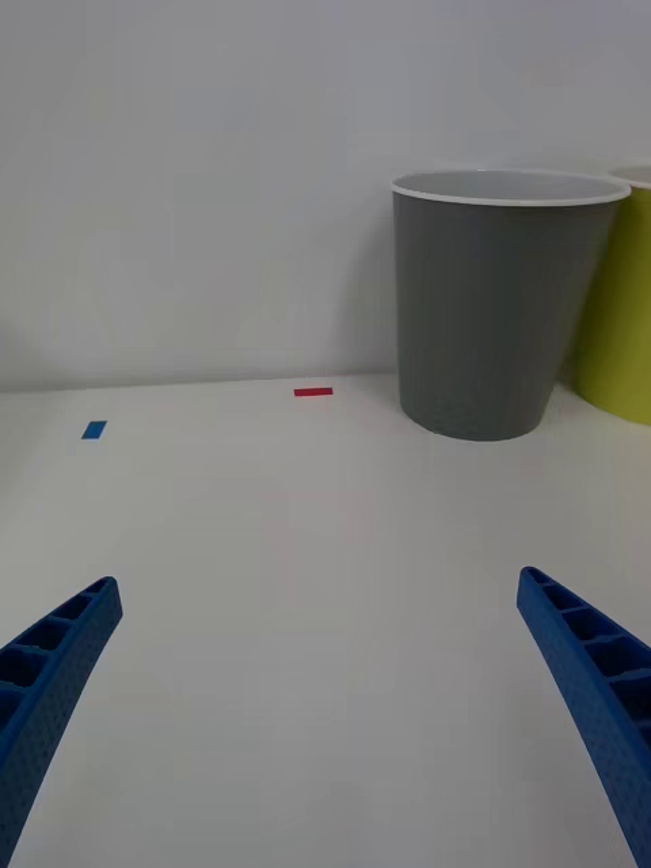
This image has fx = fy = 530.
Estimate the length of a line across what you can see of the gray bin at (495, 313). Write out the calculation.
Physical span ≈ 27.8 cm
Edge pixels: (511, 171), (511, 437)
Span in pixels = 437 − 171 = 266 px
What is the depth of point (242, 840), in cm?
23.5
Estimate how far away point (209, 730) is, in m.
0.282
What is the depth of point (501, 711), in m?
0.291
